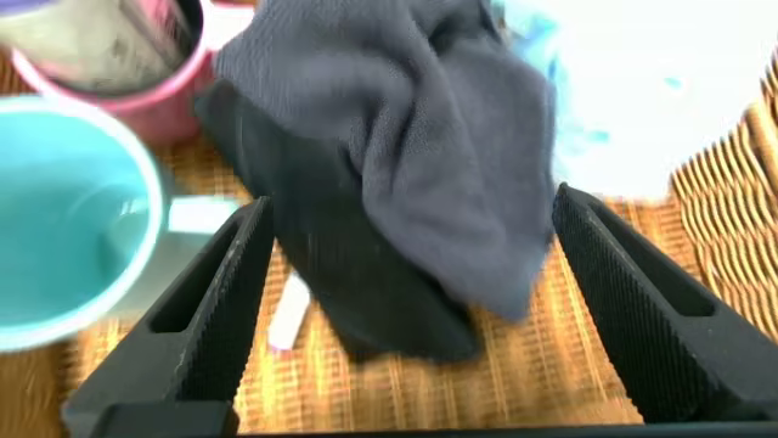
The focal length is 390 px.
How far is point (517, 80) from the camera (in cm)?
14.1
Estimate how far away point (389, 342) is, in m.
0.17
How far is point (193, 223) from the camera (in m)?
0.13
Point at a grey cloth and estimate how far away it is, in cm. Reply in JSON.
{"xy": [390, 77], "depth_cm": 12.5}
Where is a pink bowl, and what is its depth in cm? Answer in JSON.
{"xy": [154, 110], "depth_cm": 18.1}
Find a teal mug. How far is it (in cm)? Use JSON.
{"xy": [103, 235], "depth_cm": 20.9}
